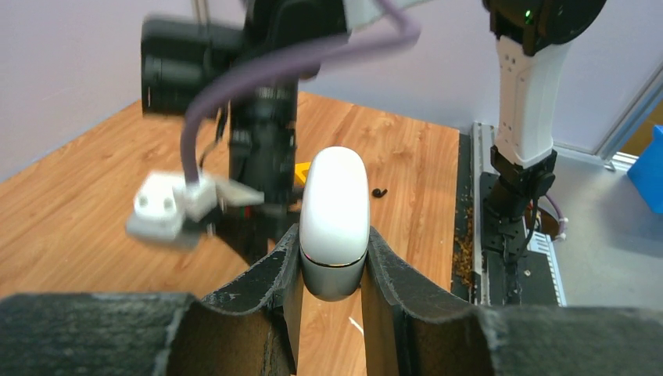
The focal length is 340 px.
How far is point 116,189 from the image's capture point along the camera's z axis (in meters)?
0.545

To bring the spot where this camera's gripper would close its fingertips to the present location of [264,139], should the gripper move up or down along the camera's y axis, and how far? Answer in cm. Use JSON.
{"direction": "up", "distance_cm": 5.8}

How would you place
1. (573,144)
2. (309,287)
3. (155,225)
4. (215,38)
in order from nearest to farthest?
(309,287)
(155,225)
(215,38)
(573,144)

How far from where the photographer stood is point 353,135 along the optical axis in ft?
2.412

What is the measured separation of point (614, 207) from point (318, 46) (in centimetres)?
70.1

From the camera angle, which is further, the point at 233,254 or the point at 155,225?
the point at 233,254

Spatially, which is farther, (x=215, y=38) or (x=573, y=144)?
(x=573, y=144)

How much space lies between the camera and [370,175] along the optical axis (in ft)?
2.111

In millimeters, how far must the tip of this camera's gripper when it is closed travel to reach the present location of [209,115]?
149

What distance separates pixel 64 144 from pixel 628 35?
1.068 meters

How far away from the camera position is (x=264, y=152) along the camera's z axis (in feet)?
0.879

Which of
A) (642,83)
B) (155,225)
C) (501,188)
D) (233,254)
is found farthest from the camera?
(642,83)

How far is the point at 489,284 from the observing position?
19.25 inches

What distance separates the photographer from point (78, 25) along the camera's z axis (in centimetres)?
57.9

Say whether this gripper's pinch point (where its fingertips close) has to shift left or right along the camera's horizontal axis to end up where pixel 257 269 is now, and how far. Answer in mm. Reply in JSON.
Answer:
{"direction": "left", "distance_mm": 21}

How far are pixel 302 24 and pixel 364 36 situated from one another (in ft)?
2.007

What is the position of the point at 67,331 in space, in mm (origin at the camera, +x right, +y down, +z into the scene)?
(-26, 13, 32)

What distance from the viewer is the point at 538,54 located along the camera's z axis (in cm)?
34.3

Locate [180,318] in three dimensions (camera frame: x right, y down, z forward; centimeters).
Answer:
(-1.6, 1.3, 3.3)

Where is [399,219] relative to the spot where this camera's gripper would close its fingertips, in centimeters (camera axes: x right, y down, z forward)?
(10.5, 3.0, 41.5)

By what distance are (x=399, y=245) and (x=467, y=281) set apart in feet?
0.366

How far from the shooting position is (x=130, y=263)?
0.451 metres

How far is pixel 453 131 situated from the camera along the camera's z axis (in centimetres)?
79.1

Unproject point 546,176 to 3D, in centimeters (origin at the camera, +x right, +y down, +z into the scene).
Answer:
(30.4, -2.1, 49.0)

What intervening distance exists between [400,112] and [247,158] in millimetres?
676

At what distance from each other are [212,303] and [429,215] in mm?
542

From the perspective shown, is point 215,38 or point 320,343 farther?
point 320,343
